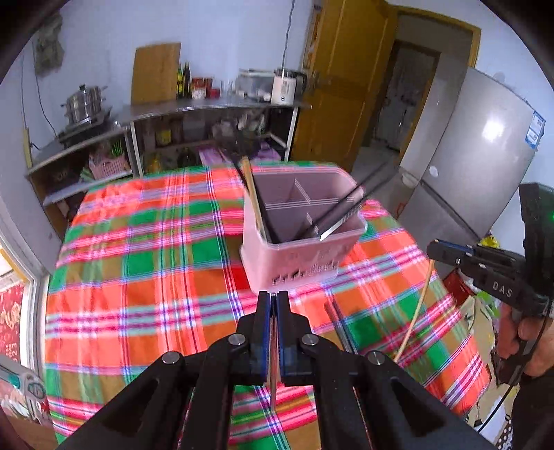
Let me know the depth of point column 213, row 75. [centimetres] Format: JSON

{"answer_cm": 112.4}

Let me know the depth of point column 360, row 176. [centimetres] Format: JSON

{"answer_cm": 218.9}

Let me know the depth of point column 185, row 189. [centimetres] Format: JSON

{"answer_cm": 43.7}

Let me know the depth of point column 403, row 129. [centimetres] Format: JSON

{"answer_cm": 305.7}

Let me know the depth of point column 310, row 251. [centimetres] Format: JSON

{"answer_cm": 24.9}

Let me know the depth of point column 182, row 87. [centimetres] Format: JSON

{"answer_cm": 105.7}

